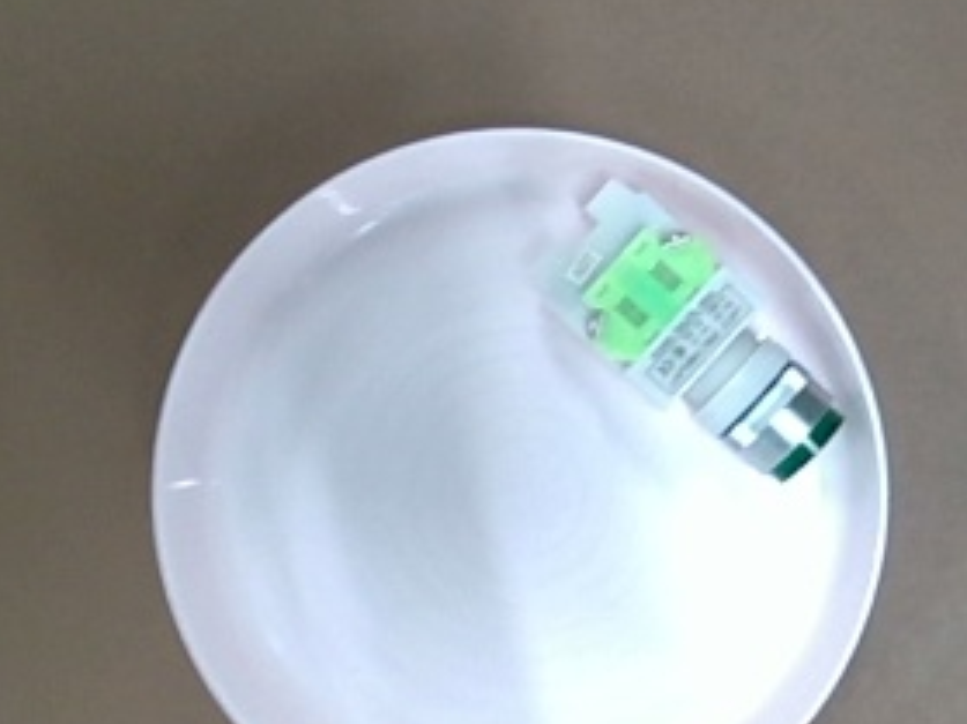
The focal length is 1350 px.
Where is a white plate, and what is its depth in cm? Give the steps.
Location: (480, 583)
Edges: (157, 519), (881, 442)
Span in the image = √((881 - 157)² + (519 - 442)²) = 728 px
Real span ≈ 18.2 cm
Depth = focal length · real span / span in the image = 1350 · 18.2 / 728 = 33.8 cm
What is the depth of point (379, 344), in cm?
34.6
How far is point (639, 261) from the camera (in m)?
0.318
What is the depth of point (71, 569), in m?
0.353
